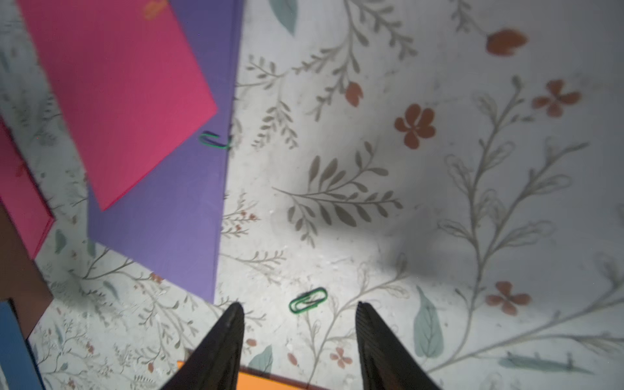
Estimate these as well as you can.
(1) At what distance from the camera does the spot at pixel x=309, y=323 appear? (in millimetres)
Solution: around 132 mm
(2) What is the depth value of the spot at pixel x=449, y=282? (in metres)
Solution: around 0.101 m
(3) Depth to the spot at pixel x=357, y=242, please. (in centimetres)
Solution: around 11.4 cm
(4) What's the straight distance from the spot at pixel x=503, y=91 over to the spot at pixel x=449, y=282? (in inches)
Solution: around 3.1 in
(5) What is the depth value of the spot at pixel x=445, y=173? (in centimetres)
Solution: around 9.5 cm
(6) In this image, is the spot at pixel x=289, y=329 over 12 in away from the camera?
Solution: no
